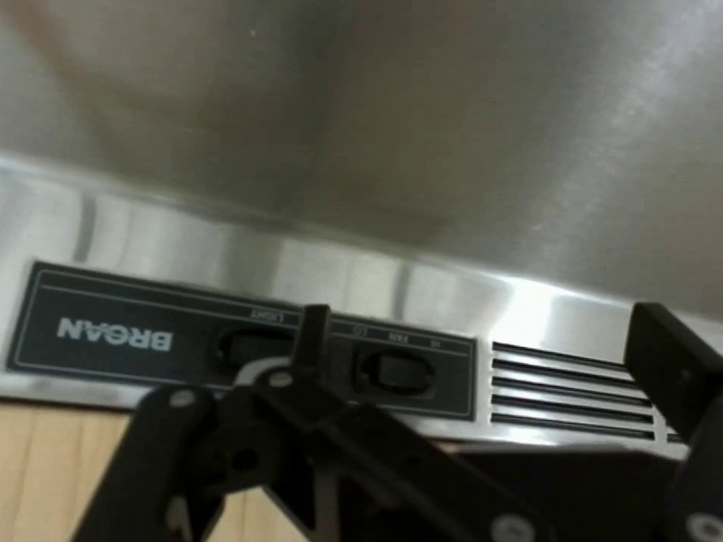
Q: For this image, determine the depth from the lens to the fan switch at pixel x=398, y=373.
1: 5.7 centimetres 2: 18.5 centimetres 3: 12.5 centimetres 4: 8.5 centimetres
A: 2
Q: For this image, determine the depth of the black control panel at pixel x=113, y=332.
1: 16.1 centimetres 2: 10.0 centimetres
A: 1
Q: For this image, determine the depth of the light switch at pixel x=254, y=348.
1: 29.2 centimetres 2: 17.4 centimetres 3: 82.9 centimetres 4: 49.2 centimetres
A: 2
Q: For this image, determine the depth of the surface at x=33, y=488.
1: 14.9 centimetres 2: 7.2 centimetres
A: 1
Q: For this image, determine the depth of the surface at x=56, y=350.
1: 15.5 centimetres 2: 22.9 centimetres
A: 1
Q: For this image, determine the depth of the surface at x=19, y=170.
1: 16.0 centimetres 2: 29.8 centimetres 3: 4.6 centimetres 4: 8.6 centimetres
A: 1
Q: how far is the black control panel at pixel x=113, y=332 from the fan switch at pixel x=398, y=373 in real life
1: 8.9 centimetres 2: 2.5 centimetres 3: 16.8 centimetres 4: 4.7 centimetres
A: 1
